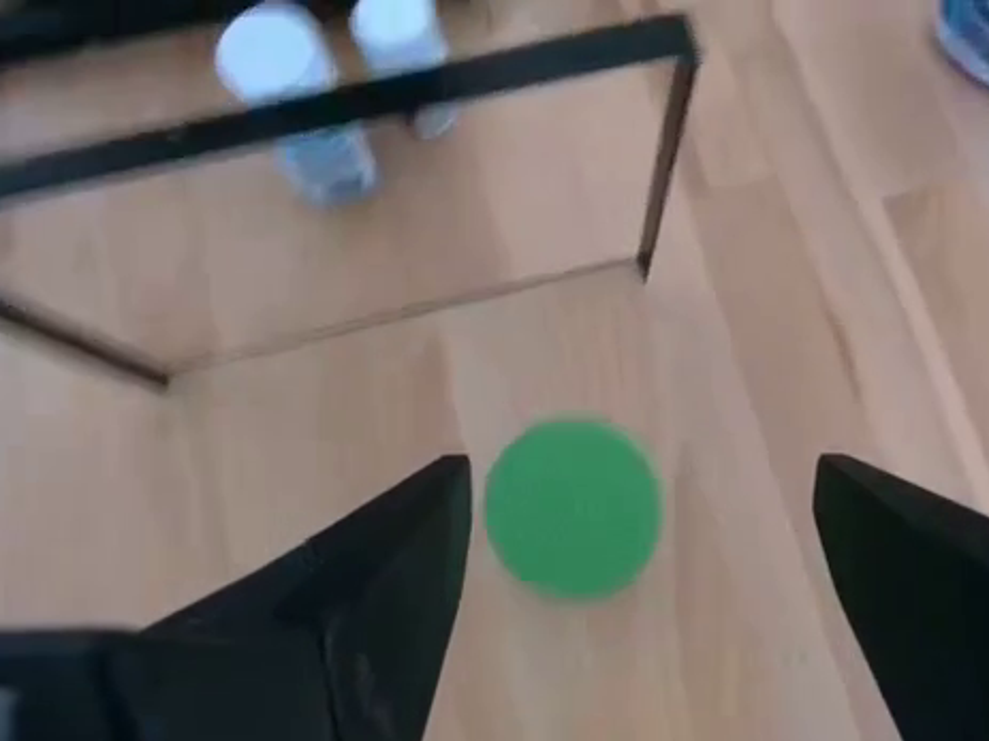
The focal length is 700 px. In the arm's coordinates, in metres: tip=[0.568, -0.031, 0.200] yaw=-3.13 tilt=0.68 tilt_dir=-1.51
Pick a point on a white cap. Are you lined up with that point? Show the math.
White cap: at (276, 62)
Where the gripper would land if it went straight down: (626, 540)
Gap right in the image ≈ -0.137 m
Gap up in the image ≈ 0.193 m
Image right, in the arm's axes = (cos(yaw), sin(yaw)) = (cos(-3.13), sin(-3.13)) = (-1.000, -0.012)
Image up, in the arm's axes = (-sin(yaw), cos(yaw)) = (0.012, -1.000)
Move = gap right * image right + gap up * image up = -0.137 * (-1.000, -0.012) + 0.193 * (0.012, -1.000) = (0.139, -0.191) m
Target = tip + move = (0.568, -0.031) + (0.139, -0.191) = (0.707, -0.222) m
Length of the move = sqrt(0.139^2 + (-0.191)^2) = 0.236 m
Lined up (within 0.02 m)? 0.236 >= 0.02, so no
